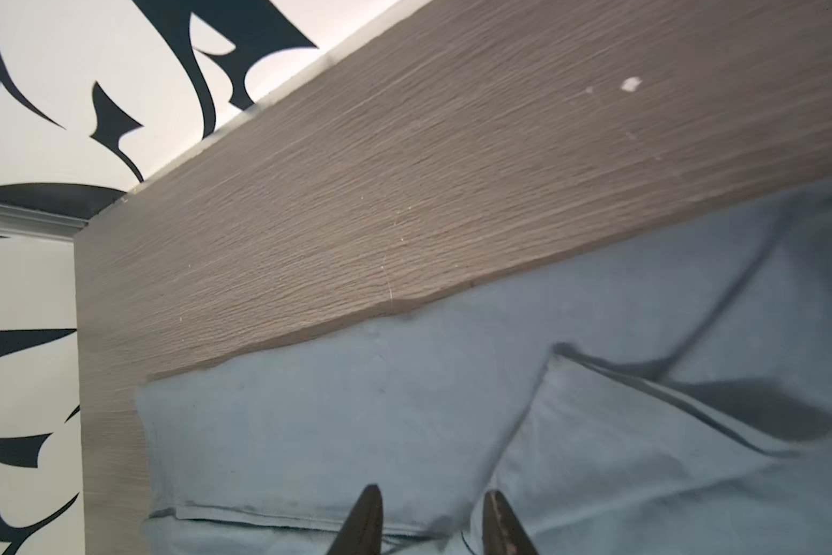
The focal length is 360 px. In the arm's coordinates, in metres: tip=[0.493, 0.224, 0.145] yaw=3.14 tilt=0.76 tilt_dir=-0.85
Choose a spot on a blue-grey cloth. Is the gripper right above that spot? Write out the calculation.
Blue-grey cloth: pixel (702, 393)
Where the gripper would land: (548, 413)
Gap right in the picture ≈ 0.070 m
Gap up in the picture ≈ 0.015 m
Picture right, in the arm's axes = (cos(yaw), sin(yaw)) = (cos(3.14), sin(3.14)) = (-1.000, 0.002)
Picture up, in the arm's axes = (-sin(yaw), cos(yaw)) = (-0.002, -1.000)
Move = gap right × picture right + gap up × picture up = 0.070 × (-1.000, 0.002) + 0.015 × (-0.002, -1.000) = (-0.070, -0.015) m
Goal = tip + move = (0.493, 0.224) + (-0.070, -0.015) = (0.423, 0.209) m
Distance to move = √((-0.070)² + (-0.015)²) = 0.072 m
Lined up (within 0.02 m)? 0.072 ≥ 0.02, so no
